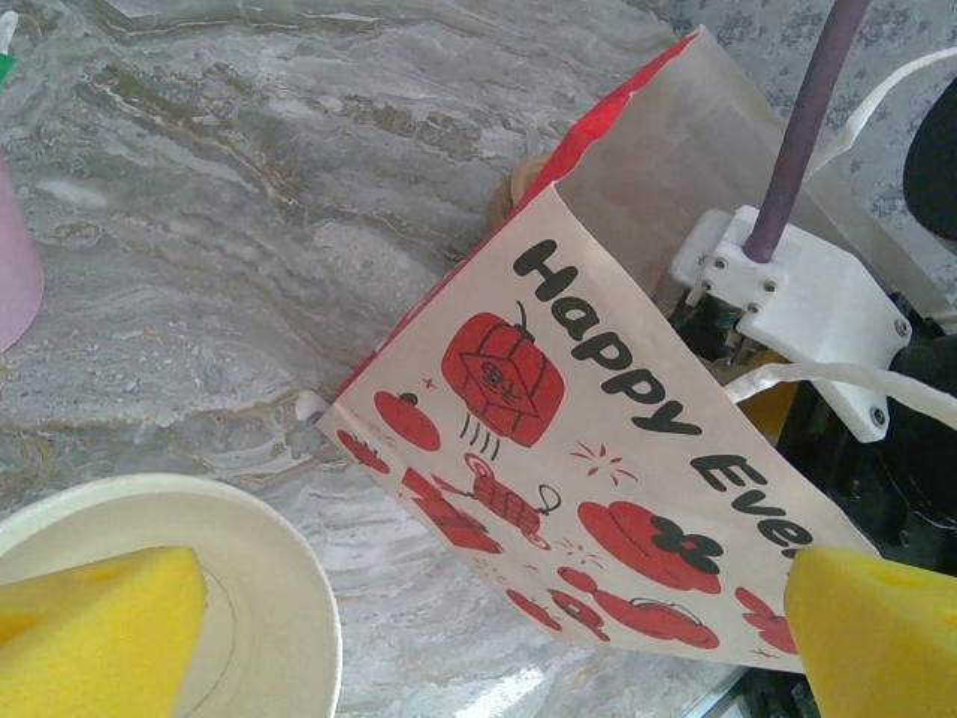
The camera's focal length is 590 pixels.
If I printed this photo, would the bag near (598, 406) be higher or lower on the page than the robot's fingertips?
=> higher
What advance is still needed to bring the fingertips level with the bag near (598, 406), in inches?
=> roughly 3.3 inches
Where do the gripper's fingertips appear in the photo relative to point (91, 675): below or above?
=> above
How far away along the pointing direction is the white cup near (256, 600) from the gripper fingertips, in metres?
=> roughly 0.072 metres
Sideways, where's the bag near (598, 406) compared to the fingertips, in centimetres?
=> 3.1 centimetres right
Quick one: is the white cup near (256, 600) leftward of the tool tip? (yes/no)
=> yes
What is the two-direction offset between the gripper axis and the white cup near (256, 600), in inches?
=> 3.1 inches left, 3.4 inches down
